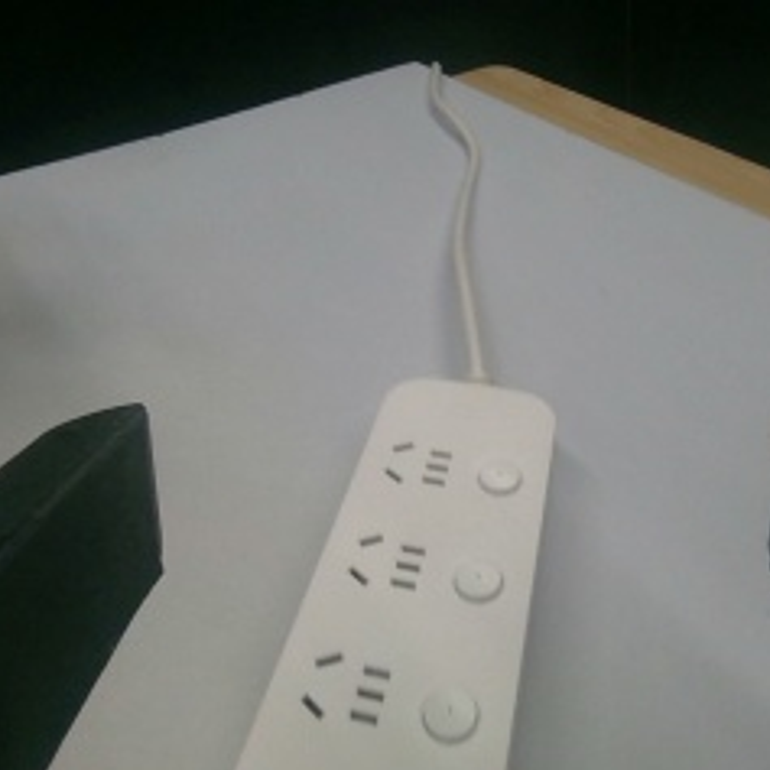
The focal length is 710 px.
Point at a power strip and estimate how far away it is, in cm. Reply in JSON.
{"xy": [388, 706], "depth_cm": 18.9}
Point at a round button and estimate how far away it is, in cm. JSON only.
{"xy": [449, 706], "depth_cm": 18.7}
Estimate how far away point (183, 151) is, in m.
0.527
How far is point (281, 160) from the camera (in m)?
0.510
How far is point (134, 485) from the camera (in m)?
0.083
